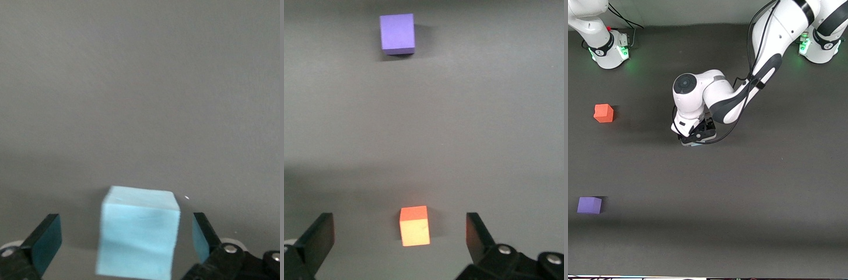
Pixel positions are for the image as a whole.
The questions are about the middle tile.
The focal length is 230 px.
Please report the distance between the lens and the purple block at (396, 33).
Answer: 42.0 cm.
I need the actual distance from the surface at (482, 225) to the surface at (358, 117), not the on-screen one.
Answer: I get 42.7 cm.
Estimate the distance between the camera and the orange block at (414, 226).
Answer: Depth: 49.6 cm.
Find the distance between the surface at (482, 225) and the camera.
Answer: It's roughly 12.9 cm from the lens.
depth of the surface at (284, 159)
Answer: Its depth is about 51.2 cm.
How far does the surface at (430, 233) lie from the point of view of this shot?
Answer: Looks like 56.4 cm.
